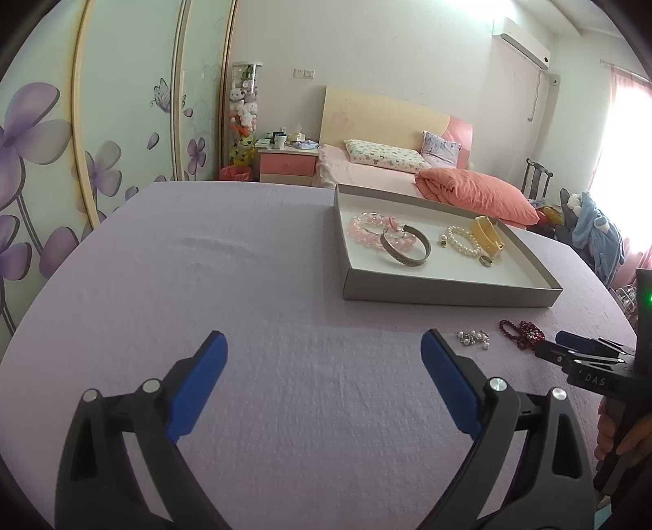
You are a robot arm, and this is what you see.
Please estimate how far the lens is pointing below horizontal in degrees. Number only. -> 37
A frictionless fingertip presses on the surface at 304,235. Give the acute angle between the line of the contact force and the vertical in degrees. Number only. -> 0
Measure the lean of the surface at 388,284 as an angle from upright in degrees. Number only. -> 2
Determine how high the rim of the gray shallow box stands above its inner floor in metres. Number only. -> 0.03
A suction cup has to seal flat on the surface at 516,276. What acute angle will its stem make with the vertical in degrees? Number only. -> 2
